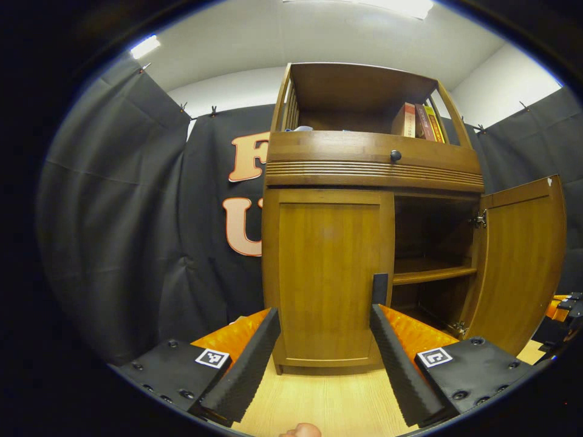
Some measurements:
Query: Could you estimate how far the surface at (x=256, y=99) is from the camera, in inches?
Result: 50.4
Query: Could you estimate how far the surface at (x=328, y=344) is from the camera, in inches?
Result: 15.1
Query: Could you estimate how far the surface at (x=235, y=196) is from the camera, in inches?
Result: 40.2
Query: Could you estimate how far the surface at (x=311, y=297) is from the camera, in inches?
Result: 15.9
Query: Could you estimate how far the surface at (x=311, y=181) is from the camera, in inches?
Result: 16.4
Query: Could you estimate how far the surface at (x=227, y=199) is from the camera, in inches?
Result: 40.5
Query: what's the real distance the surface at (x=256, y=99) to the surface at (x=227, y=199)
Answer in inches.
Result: 39.3
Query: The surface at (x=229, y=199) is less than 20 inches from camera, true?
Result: nope
